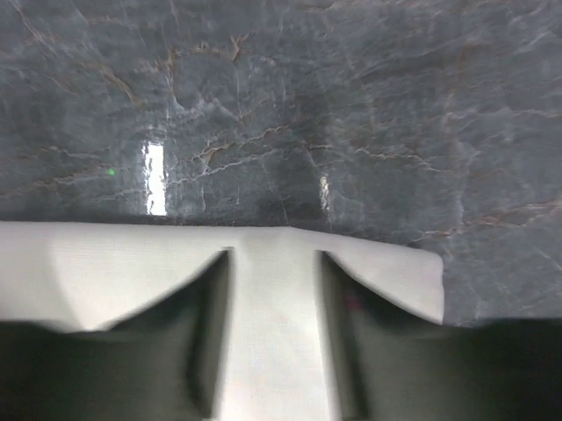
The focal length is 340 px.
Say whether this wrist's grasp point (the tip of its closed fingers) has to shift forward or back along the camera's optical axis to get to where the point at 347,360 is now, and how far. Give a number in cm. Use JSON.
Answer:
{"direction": "back", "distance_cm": 5.5}

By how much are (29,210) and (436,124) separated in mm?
215

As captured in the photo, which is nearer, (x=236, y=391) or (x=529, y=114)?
(x=529, y=114)

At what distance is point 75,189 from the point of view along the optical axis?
0.18 m

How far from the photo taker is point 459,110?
0.559 feet

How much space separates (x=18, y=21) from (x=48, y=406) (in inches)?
7.31

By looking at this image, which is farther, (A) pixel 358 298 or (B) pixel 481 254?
(B) pixel 481 254

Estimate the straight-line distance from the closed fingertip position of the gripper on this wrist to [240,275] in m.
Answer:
0.04

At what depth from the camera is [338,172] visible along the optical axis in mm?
177

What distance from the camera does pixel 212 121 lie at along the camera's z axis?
0.554 ft

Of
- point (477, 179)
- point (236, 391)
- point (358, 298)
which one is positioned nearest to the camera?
point (358, 298)

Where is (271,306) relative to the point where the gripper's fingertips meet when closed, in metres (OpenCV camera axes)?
(-0.002, 0.033, 0.045)

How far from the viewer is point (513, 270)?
19.4 centimetres

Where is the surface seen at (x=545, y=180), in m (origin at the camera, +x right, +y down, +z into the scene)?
(0.142, -0.017, 0.181)

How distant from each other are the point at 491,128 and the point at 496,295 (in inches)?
3.79

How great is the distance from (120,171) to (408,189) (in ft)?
0.49

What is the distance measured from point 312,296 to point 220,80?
123 millimetres

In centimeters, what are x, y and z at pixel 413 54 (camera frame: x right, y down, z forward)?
(6.4, -7.5, 16.3)

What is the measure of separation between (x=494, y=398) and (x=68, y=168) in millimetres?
194

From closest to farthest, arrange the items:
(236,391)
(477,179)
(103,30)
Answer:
1. (103,30)
2. (477,179)
3. (236,391)

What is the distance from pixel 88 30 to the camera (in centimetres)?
15.7

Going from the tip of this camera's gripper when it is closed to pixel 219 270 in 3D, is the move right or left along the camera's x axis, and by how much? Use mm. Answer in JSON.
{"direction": "left", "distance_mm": 19}

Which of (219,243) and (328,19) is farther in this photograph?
(219,243)

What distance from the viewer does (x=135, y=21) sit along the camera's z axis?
0.16 metres

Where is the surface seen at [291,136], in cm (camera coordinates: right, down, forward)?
(0.6, -3.7, 17.2)

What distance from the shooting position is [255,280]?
18.8 centimetres

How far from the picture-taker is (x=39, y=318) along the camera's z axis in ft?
0.63
